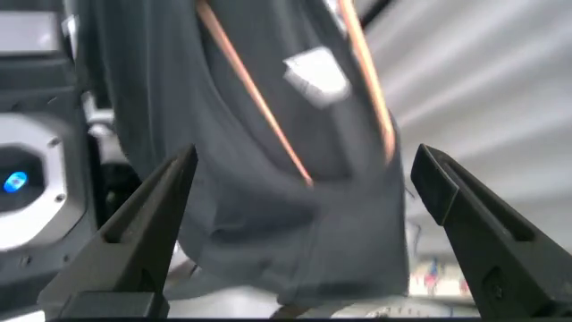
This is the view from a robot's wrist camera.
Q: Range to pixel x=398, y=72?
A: 141.5cm.
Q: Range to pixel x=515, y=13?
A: 93.3cm.
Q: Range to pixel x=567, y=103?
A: 85.4cm.
